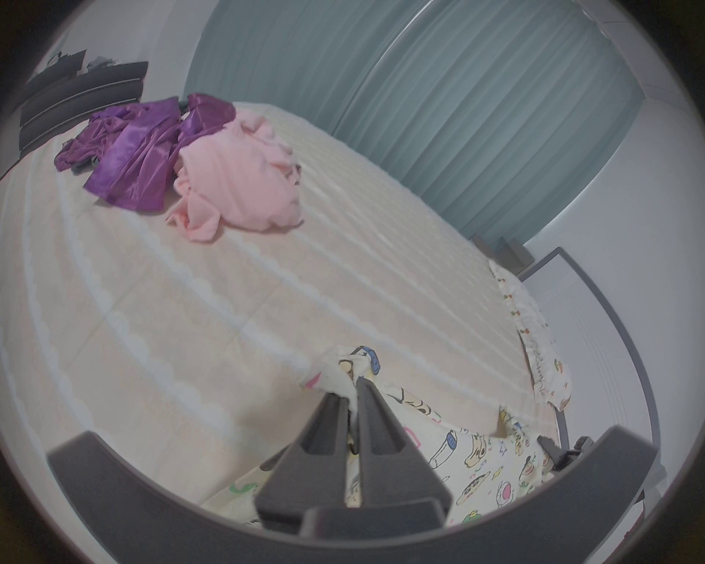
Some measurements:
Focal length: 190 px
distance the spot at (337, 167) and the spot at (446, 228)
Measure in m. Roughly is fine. 0.61
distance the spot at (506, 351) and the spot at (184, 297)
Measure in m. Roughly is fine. 0.68
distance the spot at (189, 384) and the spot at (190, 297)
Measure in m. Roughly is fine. 0.08
